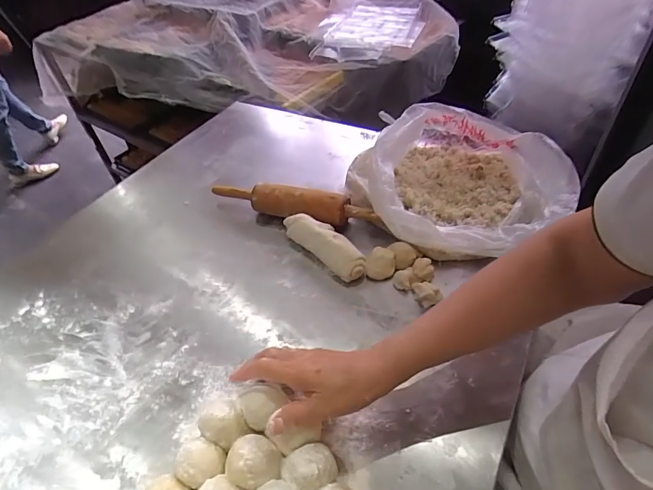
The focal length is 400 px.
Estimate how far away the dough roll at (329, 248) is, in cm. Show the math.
Edge pixels: (289, 216), (363, 275)
Physical size ≈ 15.1 cm
Size in pixels = sqrt((363 - 289)^2 + (275 - 216)^2) = 95 px
Depth = focal length * physical size / size in pixels = 400 * 15.1 / 95 = 63.6 cm
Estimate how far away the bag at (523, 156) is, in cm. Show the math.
Edge pixels: (363, 151), (567, 215)
Physical size ≈ 35.2 cm
Size in pixels = sqrt((567 - 363)^2 + (215 - 151)^2) = 214 px
Depth = focal length * physical size / size in pixels = 400 * 35.2 / 214 = 65.8 cm
